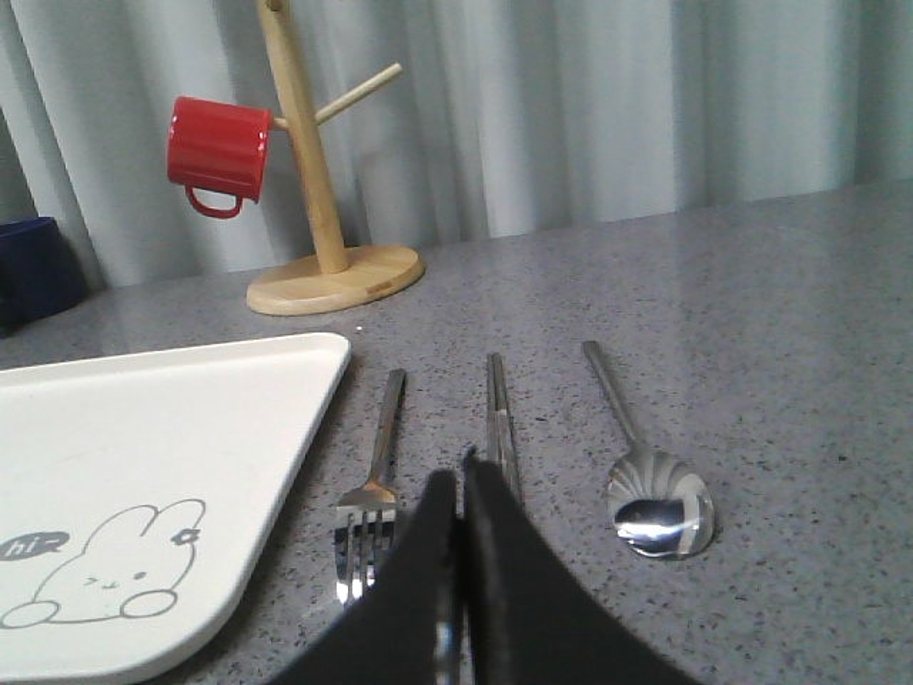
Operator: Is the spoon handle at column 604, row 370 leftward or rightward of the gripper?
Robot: right
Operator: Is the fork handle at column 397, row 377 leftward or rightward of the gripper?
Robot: left
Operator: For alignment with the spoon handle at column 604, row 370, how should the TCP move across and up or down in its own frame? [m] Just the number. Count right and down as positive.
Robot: [0.076, 0.082]
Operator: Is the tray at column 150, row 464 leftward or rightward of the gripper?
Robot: left
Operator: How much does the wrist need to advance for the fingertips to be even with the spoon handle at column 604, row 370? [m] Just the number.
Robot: 0.244
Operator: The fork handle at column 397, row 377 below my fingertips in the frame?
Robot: no
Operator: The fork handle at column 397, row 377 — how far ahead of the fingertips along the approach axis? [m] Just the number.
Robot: 0.270
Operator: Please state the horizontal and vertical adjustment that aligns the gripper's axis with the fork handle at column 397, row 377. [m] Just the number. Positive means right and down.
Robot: [-0.037, 0.099]
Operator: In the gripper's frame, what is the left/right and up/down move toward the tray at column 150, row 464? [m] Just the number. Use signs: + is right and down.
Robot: [-0.155, 0.117]
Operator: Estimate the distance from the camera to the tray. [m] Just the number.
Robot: 0.352
